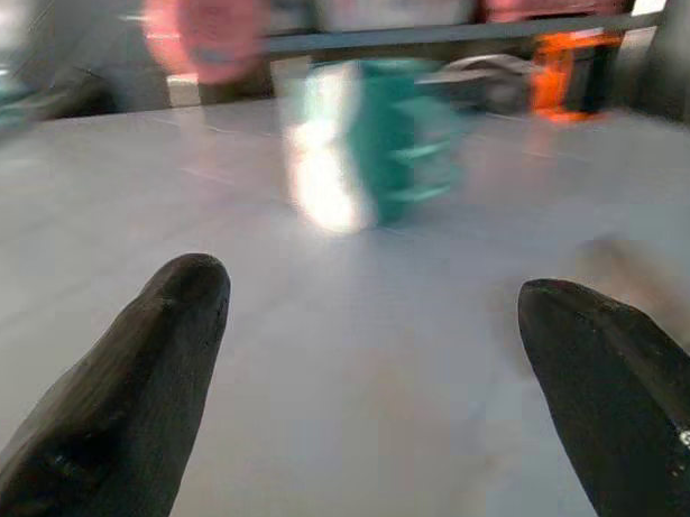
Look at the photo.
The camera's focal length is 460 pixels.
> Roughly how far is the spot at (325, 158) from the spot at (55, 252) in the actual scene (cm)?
Around 19.0 centimeters
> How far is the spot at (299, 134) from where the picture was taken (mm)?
Around 273 millimeters
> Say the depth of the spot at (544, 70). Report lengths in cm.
Around 53.8 centimeters
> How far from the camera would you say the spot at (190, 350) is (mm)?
Around 78 millimeters
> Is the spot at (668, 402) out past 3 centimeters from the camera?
Yes
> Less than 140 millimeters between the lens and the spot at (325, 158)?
No
